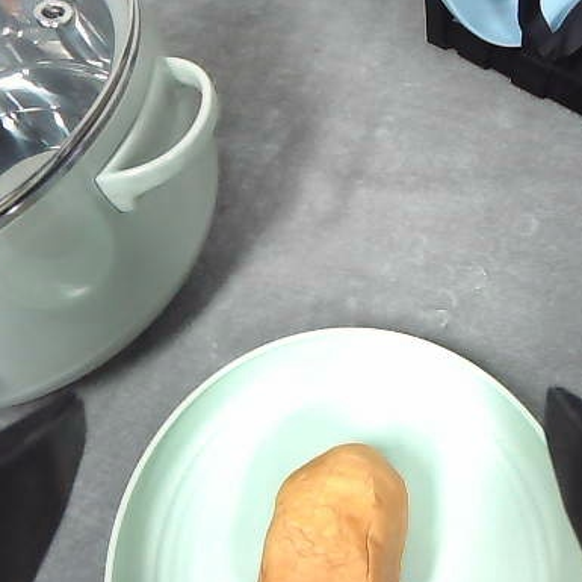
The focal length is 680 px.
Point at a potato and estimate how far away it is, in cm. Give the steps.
Location: (337, 531)
Edge pixels: (271, 523), (404, 543)
Size in the image = sqrt((404 - 271)^2 + (543 - 523)^2) = 134 px
True size: about 5.4 cm
Depth = focal length * true size / size in the image = 680 * 5.4 / 134 = 27.4 cm
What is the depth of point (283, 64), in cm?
47.6
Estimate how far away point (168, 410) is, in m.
0.355
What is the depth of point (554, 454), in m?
0.121
